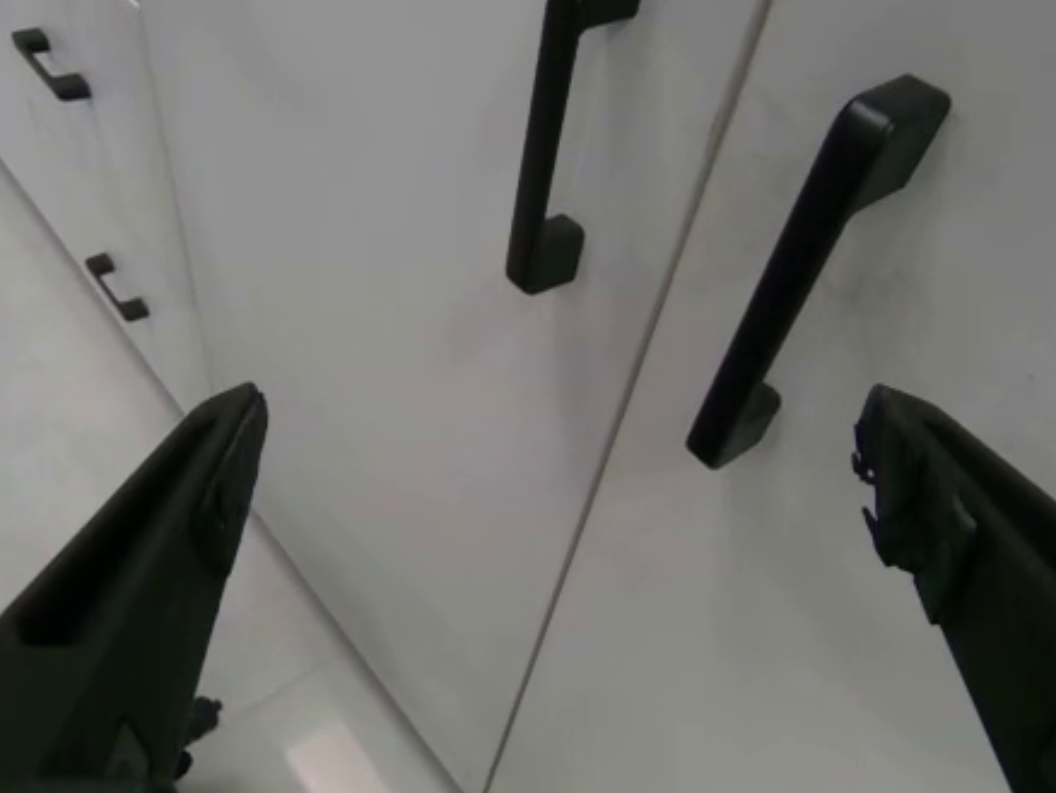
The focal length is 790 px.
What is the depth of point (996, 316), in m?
0.14
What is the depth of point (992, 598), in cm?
8.6
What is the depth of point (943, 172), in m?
0.14
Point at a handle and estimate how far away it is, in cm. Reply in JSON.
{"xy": [886, 126], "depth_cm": 12.3}
